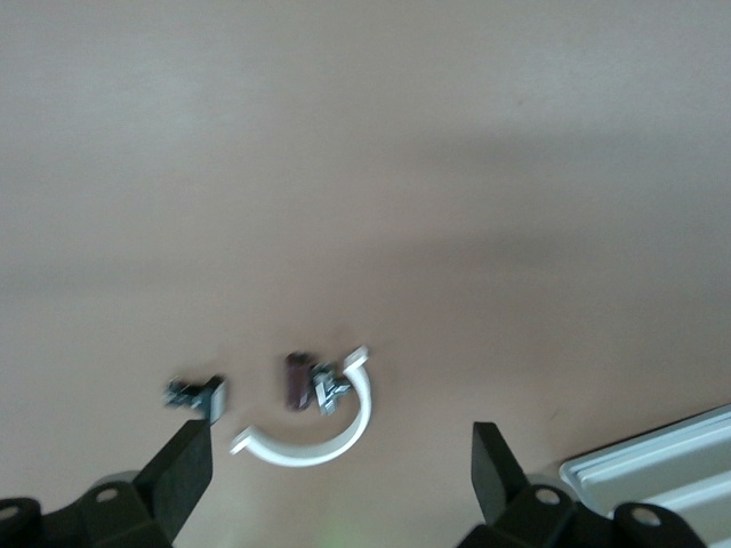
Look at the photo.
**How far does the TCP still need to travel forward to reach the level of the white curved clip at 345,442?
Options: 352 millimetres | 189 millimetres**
352 millimetres

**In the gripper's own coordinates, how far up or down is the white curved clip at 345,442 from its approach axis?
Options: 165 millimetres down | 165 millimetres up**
165 millimetres down

